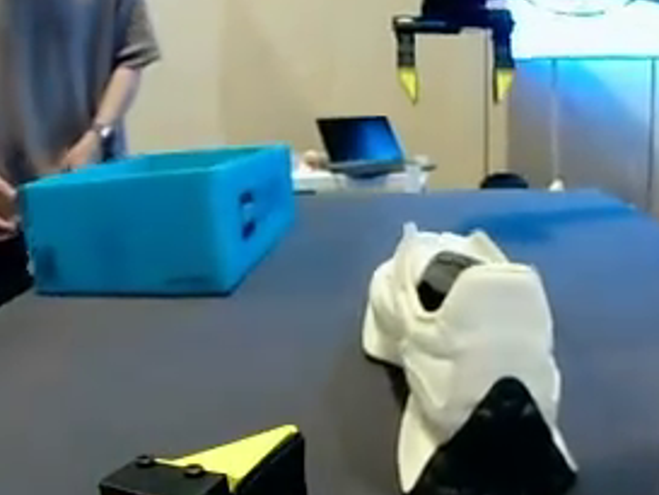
spatial distance the point at x=242, y=102 to the shoe at x=457, y=365 = 9.2 ft
farther from lens, the shoe at x=457, y=365 or the point at x=633, y=191 = the point at x=633, y=191
farthest of the point at x=348, y=266 and the point at x=566, y=327 = the point at x=348, y=266
the point at x=566, y=327 → the point at x=483, y=95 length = 7.0 ft
depth at the point at x=254, y=117 = 9.2 ft
